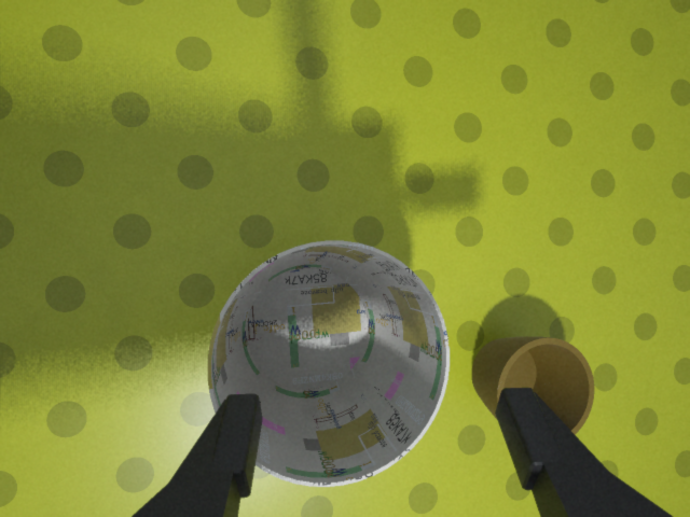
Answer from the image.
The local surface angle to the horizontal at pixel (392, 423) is 88°.
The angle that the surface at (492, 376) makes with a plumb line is 7°.
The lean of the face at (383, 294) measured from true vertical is 10°.
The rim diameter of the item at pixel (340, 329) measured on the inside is 9.1 cm.
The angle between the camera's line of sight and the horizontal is 78°.
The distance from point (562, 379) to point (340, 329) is 13.4 cm.
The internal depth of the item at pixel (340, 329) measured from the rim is 8.3 cm.
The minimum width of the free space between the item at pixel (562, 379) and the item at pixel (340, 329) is 5.3 cm.
